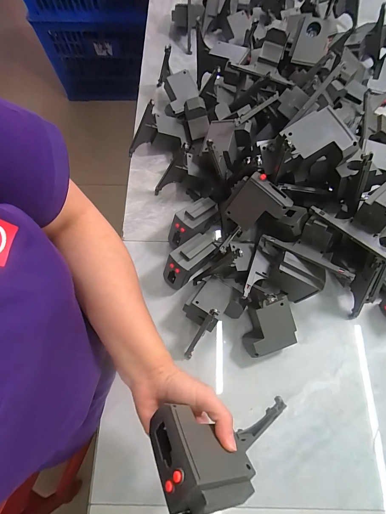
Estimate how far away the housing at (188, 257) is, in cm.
46.5
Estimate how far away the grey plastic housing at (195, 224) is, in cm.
48.9
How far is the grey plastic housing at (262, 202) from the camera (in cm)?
42.7
